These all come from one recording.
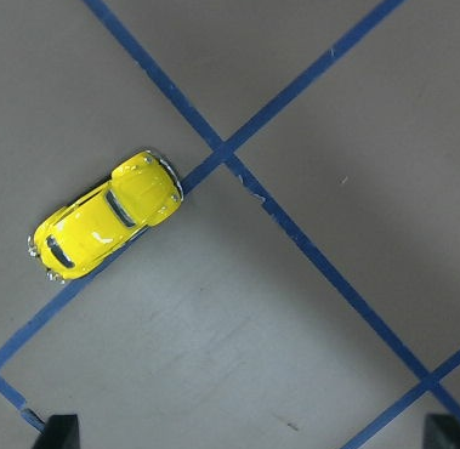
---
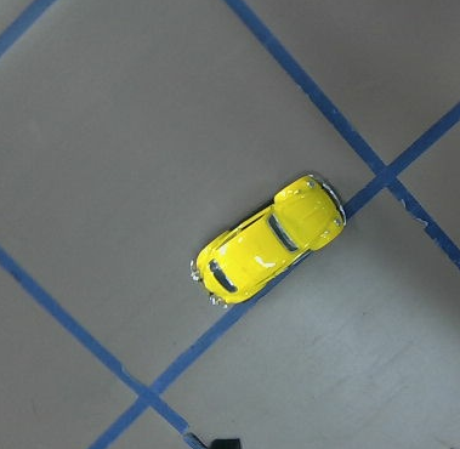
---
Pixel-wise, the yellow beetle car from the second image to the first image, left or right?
left
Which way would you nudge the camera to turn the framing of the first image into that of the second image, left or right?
left
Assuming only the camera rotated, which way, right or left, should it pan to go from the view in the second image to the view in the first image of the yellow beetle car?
right
